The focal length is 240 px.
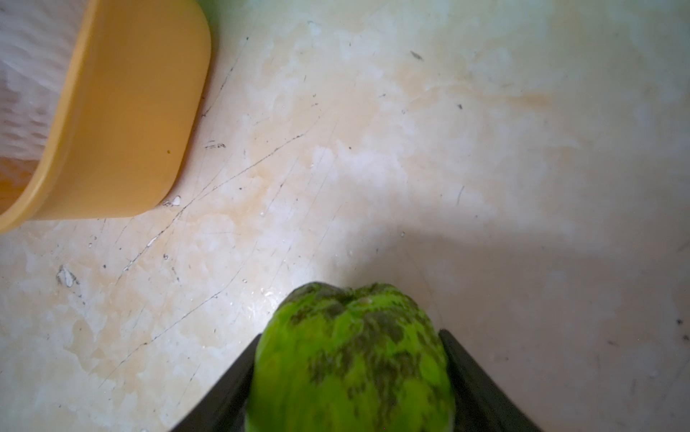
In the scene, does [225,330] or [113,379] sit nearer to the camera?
[225,330]

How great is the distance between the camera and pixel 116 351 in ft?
0.550

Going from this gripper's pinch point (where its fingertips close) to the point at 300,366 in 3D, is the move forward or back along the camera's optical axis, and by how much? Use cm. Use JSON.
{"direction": "back", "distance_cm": 3.1}

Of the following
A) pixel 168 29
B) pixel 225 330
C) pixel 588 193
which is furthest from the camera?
pixel 225 330

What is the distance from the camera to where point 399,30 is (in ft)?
0.421

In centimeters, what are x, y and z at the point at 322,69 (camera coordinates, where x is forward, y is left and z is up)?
(13.9, 1.4, 7.6)

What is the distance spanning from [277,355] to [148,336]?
0.152 meters

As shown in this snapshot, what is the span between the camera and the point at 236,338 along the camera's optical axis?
5.61 inches

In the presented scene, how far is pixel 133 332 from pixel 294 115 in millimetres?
175

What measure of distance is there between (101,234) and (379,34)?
0.231 meters

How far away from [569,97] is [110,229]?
0.286m

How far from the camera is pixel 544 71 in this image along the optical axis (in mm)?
109

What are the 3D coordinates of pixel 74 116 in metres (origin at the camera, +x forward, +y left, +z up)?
(0.097, 0.110, 0.036)

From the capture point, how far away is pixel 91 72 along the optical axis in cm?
9.8

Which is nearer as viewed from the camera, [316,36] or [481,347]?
[481,347]

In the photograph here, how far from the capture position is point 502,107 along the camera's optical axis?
0.370 feet

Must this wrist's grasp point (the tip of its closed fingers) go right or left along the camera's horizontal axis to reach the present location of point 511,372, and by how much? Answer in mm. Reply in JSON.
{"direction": "right", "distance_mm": 70}

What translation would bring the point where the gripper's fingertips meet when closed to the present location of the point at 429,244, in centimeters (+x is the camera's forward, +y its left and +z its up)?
(2.2, -3.9, 3.6)

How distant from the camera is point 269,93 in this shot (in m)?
0.147

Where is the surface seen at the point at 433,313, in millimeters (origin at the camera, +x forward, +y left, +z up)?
(115, -41, -44)

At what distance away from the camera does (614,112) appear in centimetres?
10.1

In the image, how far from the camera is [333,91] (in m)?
0.136

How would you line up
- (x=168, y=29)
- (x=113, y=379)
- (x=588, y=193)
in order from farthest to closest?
(x=113, y=379) > (x=168, y=29) > (x=588, y=193)

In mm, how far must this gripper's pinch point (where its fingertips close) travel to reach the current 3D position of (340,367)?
36

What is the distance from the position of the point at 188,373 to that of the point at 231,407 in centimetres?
11.4

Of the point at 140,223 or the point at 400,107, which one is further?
the point at 140,223
